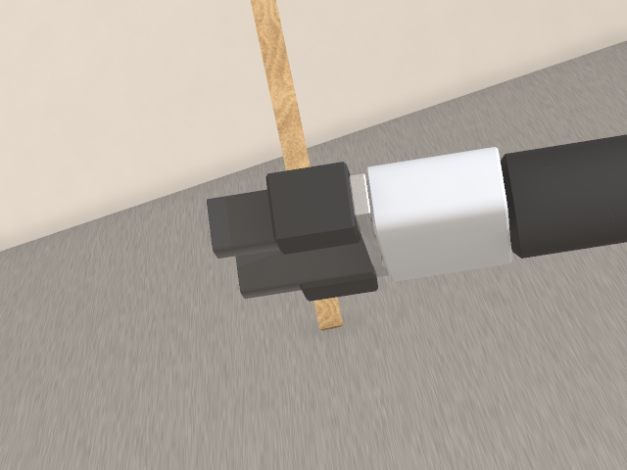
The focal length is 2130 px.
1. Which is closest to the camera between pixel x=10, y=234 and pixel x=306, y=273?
pixel x=306, y=273
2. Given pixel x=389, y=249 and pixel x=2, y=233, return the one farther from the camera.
pixel x=2, y=233
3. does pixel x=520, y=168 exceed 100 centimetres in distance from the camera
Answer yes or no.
no
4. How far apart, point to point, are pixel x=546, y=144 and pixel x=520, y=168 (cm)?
299.2 centimetres
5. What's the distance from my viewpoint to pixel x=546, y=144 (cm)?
376.9 centimetres
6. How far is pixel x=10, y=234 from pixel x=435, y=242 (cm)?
307.9 centimetres
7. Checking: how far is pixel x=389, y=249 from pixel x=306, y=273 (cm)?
5.6 centimetres
